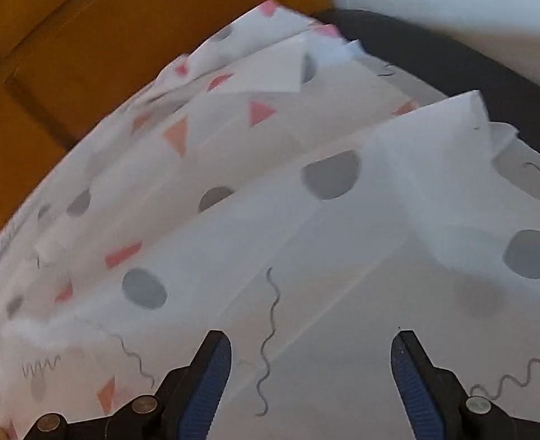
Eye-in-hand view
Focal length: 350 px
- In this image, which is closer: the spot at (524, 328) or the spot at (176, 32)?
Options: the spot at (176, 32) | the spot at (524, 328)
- the spot at (524, 328)
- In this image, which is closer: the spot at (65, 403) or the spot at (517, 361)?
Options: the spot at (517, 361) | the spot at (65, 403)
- the spot at (517, 361)
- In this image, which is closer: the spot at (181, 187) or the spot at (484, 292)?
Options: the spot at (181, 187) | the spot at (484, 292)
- the spot at (484, 292)
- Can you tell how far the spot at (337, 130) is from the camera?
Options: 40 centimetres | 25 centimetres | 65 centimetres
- 25 centimetres
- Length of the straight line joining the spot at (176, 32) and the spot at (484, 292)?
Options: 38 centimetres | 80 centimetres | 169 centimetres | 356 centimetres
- 38 centimetres
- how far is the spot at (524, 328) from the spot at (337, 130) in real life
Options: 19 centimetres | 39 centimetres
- 19 centimetres
